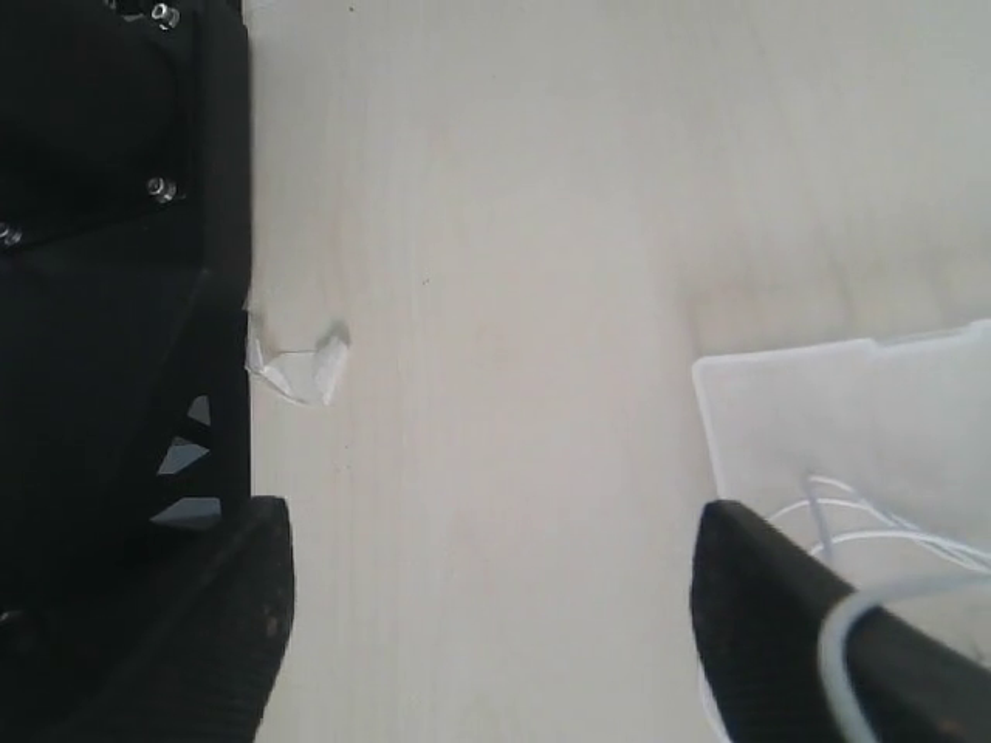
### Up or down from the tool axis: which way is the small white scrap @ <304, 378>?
down

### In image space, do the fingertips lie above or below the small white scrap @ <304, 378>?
below

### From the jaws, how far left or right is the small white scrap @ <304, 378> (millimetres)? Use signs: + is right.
-64

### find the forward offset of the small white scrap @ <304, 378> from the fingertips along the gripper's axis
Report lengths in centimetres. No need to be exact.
15

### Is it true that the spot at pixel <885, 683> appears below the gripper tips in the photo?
yes

